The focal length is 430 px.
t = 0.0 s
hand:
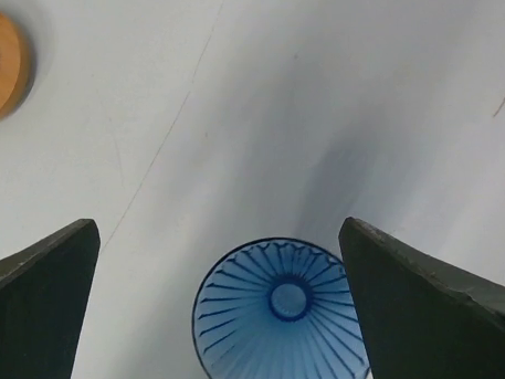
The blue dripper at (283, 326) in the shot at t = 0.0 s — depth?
28.5 cm
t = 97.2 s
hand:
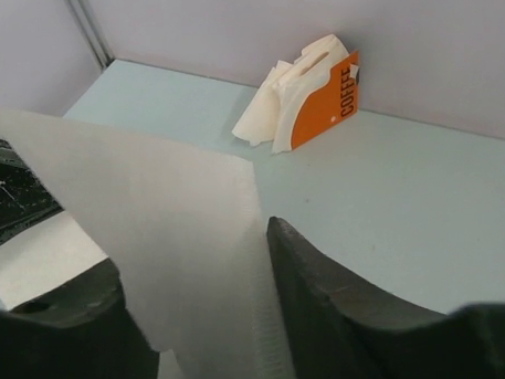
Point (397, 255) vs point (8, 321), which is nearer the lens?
point (8, 321)
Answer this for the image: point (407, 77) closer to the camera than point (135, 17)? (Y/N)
Y
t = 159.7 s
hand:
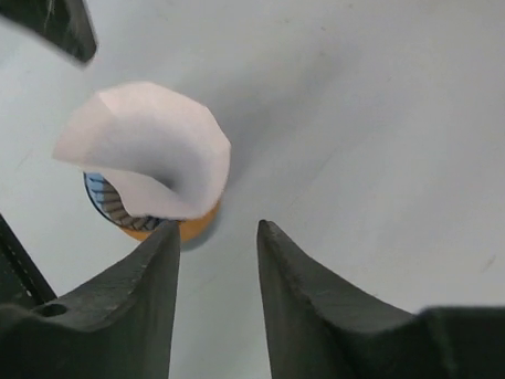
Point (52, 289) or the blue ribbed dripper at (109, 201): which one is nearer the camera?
the blue ribbed dripper at (109, 201)
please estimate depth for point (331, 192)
50.5 cm
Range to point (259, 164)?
51.1 cm
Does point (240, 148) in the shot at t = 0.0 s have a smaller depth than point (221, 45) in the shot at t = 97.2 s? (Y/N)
Y
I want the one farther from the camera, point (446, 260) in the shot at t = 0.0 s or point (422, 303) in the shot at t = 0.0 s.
point (446, 260) in the shot at t = 0.0 s
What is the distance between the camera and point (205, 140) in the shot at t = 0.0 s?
32.0 cm
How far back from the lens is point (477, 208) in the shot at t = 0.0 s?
29.2 cm
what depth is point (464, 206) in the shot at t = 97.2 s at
59.4 cm
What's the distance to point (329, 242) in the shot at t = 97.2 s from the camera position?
59.0 cm
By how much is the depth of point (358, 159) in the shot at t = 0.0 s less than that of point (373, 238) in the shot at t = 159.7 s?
19.0 cm
